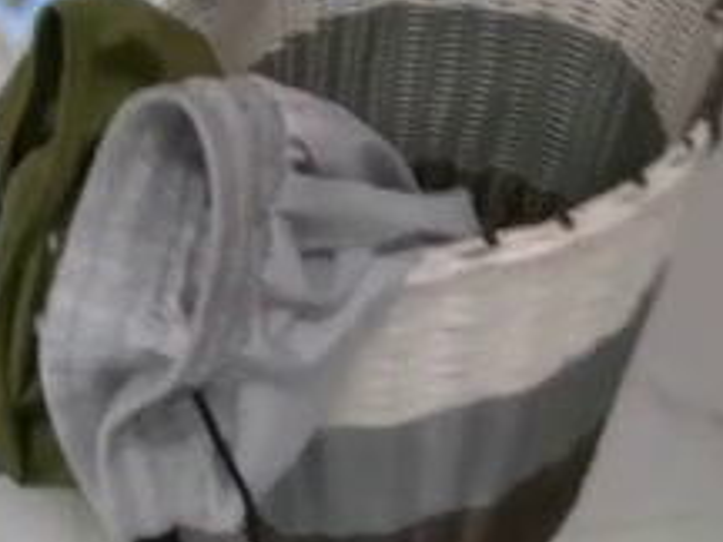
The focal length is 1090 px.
**Is the spot at column 721, row 389 nearer than 30 inches to the camera or not?**
no

**How far into the scene is the spot at column 209, row 516, counting from the camera (inches)? Digits only.**
19.5

**how far away is the spot at column 132, row 336 from the camera in this shot
(Unit: inches) Digits only.**
17.0

